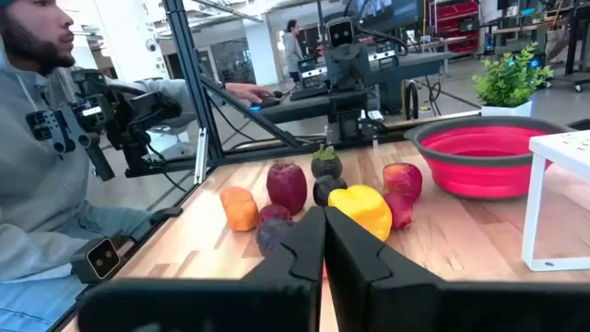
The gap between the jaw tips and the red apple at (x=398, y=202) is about 30.7 centimeters.
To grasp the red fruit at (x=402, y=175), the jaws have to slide right.
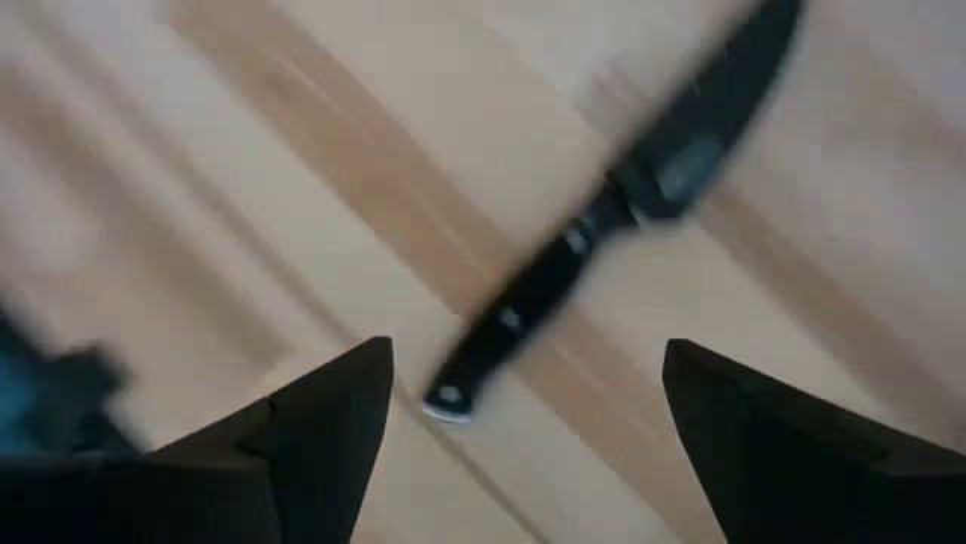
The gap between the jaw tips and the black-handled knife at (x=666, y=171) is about 9.3 centimeters.
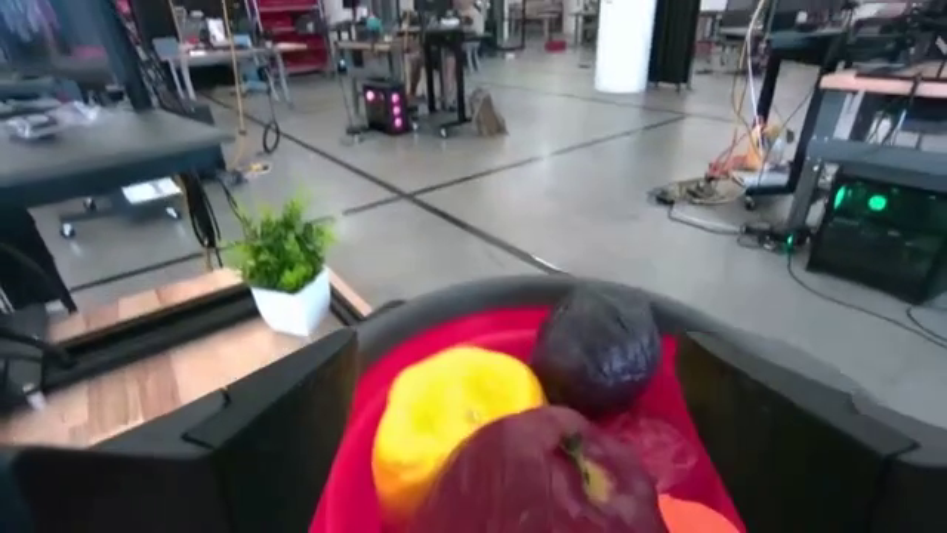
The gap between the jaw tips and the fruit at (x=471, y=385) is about 9.1 centimeters.
